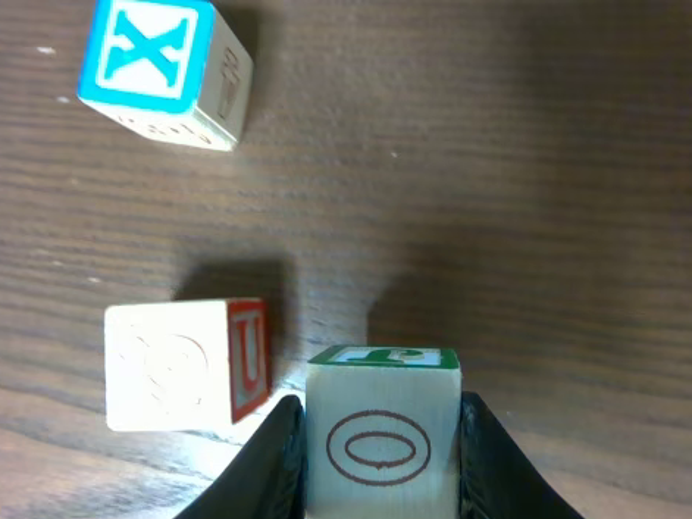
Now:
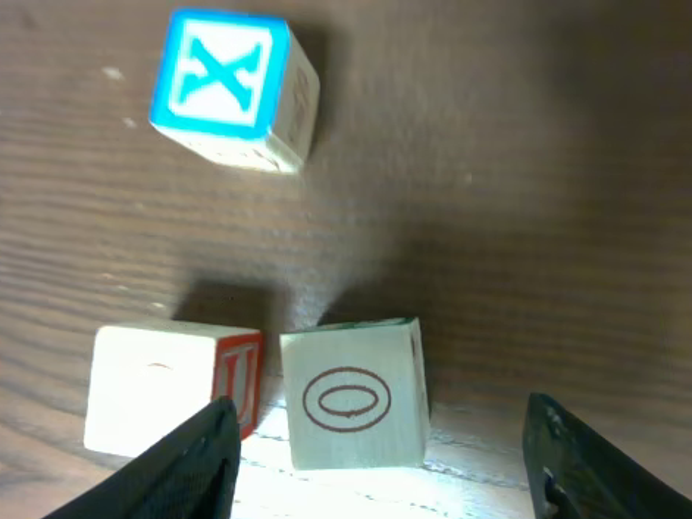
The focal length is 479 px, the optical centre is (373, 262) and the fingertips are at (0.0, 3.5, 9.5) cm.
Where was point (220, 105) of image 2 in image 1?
[147, 80]
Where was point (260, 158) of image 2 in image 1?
[190, 133]
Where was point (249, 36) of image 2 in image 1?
[174, 12]
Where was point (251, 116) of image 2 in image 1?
[177, 91]
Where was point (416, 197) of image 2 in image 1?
[345, 173]
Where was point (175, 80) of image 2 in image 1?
[102, 54]
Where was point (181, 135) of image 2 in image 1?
[110, 110]
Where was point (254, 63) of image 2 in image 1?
[180, 39]
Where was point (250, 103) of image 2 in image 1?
[176, 78]
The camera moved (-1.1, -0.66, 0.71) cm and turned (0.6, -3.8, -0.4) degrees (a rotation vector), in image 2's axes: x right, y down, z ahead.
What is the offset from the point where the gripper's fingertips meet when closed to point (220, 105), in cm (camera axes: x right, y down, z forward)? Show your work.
Same point in image 1: (147, 80)
Lens distortion: small
Corrected for the turn = (147, 80) rotated by (-0.6, 3.8, 0.4) degrees = (187, 89)
Parallax in x = 187 − 220 = -33 px
Pixels from centre = 187 − 373 = -186 px
Depth = (focal length × move right − pixels from centre × move ahead) ÷ parallax = (479 × (-1.1) − (-186) × 0.71) ÷ (-33) = (-526.9 − (-132.06)) ÷ (-33) = -394.84 ÷ (-33) = 12.0 cm
Right of the camera = (x − centre x) × depth ÷ focal length = (220 − 373) × 12.0 ÷ 479 = -3.8 cm
Down from the camera = (y − centre y) × depth ÷ focal length = (105 − 262) × 12.0 ÷ 479 = -3.9 cm
Offset = (right, down, depth) − fingertips = (-3.8, -3.9, 12.0) − (0.0, 3.5, 9.5) = (-3.8, -7.4, 2.5) cm
Between the fingers? no
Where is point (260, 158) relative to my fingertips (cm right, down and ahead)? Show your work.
Same point in image 1: (190, 133)
Lens distortion: small
Corrected for the turn = (190, 133) rotated by (-0.6, 3.8, 0.4) degrees = (227, 140)
Parallax in x = 227 − 260 = -33 px
Pixels from centre = 227 − 373 = -146 px
Depth = (focal length × move right − pixels from centre × move ahead) ÷ parallax = (479 × (-1.1) − (-146) × 0.71) ÷ (-33) = (-526.9 − (-103.66)) ÷ (-33) = -423.24 ÷ (-33) = 12.8 cm
Right of the camera = (x − centre x) × depth ÷ focal length = (260 − 373) × 12.8 ÷ 479 = -3.0 cm
Down from the camera = (y − centre y) × depth ÷ focal length = (158 − 262) × 12.8 ÷ 479 = -2.8 cm
Offset = (right, down, depth) − fingertips = (-3.0, -2.8, 12.8) − (0.0, 3.5, 9.5) = (-3.0, -6.3, 3.3) cm
Between the fingers? no
